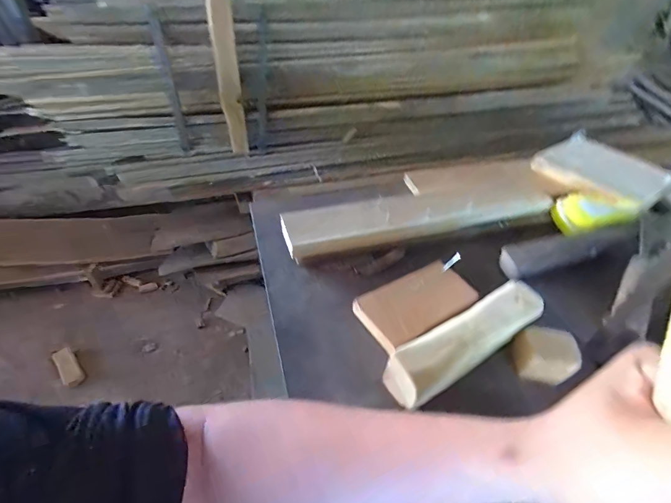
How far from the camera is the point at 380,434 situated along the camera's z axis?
0.786 feet

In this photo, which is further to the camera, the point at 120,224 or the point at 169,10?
the point at 120,224

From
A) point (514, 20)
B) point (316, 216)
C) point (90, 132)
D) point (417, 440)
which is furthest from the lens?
point (514, 20)

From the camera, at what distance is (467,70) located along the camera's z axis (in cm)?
148.7

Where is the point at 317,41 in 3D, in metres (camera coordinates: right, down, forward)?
(-0.068, -0.802, 1.375)

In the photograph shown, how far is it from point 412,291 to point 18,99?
1662 mm

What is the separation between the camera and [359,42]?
142.9 cm

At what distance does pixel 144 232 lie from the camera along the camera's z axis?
4.804ft

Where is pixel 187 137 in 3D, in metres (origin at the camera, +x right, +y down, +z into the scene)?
(-0.581, -0.447, 1.420)

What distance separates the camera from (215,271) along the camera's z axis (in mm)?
1289

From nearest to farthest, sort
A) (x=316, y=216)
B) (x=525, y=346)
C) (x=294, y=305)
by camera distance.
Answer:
(x=525, y=346)
(x=294, y=305)
(x=316, y=216)

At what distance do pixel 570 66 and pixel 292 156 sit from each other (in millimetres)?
1120

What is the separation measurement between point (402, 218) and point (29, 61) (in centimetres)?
139.0

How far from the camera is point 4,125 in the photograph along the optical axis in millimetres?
1455

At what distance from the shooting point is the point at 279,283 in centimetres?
44.2

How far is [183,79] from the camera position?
136.9 centimetres

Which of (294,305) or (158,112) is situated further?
(158,112)

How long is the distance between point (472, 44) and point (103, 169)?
1.571 m

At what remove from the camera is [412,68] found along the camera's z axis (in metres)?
1.480

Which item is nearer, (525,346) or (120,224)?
(525,346)

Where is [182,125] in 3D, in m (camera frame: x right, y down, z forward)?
(-0.586, -0.482, 1.381)

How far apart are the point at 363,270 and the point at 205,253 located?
99.9cm

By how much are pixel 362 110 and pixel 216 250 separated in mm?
760
